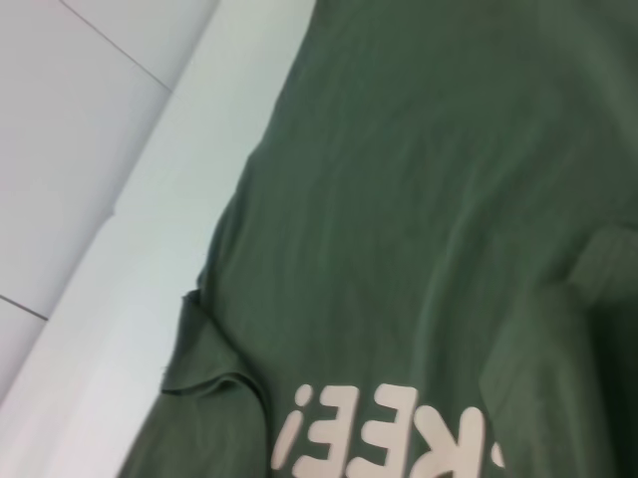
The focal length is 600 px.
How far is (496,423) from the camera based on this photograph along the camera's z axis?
0.878 ft

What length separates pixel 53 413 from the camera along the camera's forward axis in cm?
60.2

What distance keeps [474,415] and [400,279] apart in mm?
99

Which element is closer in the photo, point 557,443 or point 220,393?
point 557,443

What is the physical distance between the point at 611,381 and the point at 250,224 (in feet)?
1.084

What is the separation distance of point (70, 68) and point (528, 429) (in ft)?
2.506

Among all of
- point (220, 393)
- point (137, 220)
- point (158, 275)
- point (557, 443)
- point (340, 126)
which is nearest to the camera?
point (557, 443)

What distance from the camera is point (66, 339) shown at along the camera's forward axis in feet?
2.242

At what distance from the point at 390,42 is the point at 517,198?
0.797 ft

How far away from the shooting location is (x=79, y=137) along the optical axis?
32.16 inches

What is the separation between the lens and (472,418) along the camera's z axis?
0.279 metres

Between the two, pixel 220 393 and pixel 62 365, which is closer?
pixel 220 393

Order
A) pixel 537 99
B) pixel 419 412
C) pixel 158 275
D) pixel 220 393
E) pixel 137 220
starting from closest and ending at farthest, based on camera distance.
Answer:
pixel 419 412 < pixel 537 99 < pixel 220 393 < pixel 158 275 < pixel 137 220

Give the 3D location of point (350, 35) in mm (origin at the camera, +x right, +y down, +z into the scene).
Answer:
(25, -196, 576)

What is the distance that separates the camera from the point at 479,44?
0.424 m

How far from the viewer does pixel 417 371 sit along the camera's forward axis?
31.4 centimetres

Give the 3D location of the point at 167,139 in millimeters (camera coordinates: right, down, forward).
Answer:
(-208, -136, 810)

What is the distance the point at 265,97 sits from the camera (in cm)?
65.0

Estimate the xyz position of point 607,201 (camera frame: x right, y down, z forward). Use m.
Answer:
(0.133, -0.019, 0.286)

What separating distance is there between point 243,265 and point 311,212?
7.4cm

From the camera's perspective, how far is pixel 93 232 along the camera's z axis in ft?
2.694

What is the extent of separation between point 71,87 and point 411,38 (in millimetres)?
518
